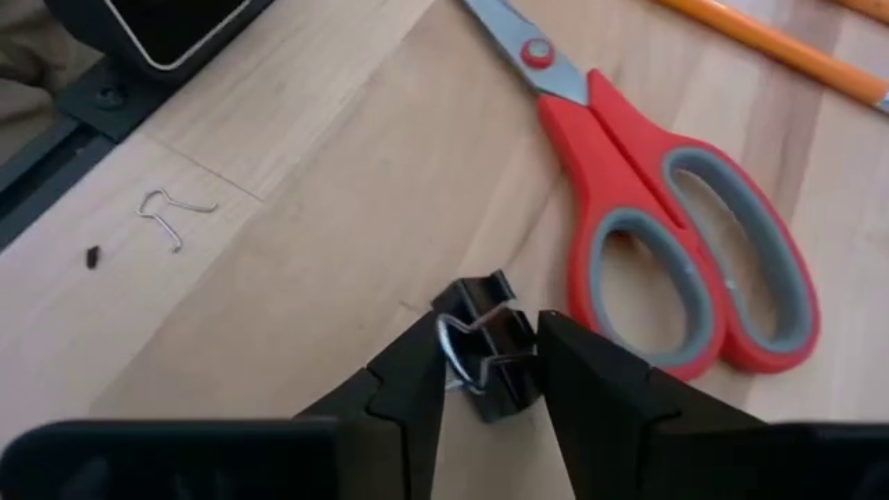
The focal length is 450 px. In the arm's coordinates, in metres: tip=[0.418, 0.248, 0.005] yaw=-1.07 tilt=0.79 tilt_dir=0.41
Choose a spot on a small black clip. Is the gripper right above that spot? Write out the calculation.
Small black clip: at (486, 332)
Spot straight below the gripper: (490, 326)
Gap right in the picture ≈ -0.001 m
Gap up in the picture ≈ -0.003 m
Picture right, in the arm's axes = (cos(yaw), sin(yaw)) = (cos(-1.07), sin(-1.07)) = (0.480, -0.877)
Picture up, in the arm's axes = (-sin(yaw), cos(yaw)) = (0.877, 0.480)
Move = gap right × picture right + gap up × picture up = -0.001 × (0.480, -0.877) + (-0.003) × (0.877, 0.480) = (-0.003, -0.001) m
Target = tip + move = (0.418, 0.248) + (-0.003, -0.001) = (0.415, 0.247) m
Distance to move = √((-0.003)² + (-0.001)²) = 0.003 m
Lined up (within 0.02 m)? 0.003 < 0.02, so yes
